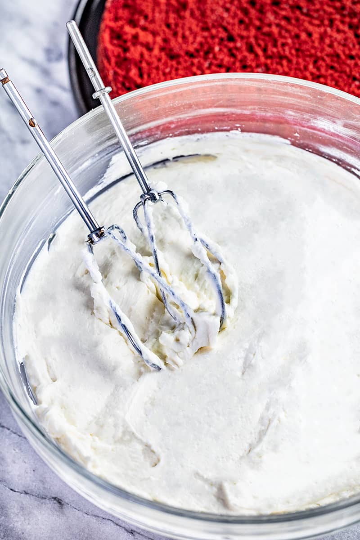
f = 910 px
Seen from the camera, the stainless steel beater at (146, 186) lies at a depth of 0.51 metres.
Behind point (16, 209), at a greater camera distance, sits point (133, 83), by 0.09 metres.
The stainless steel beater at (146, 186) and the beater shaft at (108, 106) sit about 0.05 metres from each other.
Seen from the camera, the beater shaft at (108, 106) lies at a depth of 0.49 metres.
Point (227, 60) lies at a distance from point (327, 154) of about 0.11 metres.
